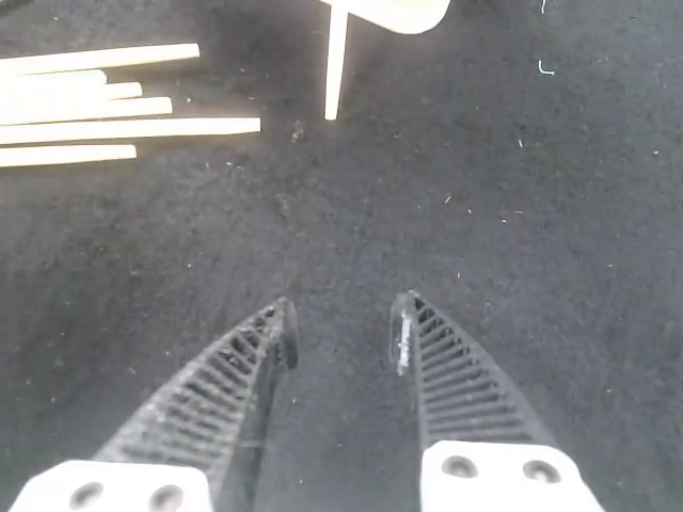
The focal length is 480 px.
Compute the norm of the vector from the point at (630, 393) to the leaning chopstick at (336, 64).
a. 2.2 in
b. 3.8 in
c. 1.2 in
b
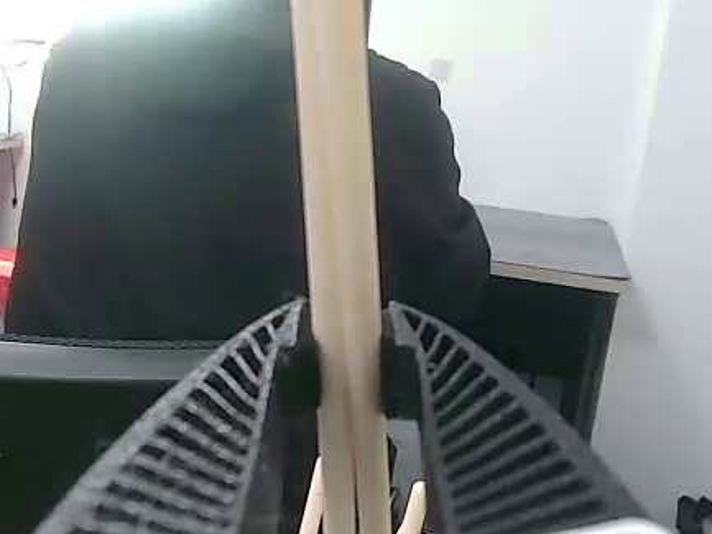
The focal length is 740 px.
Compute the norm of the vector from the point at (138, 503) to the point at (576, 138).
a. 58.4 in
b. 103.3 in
a
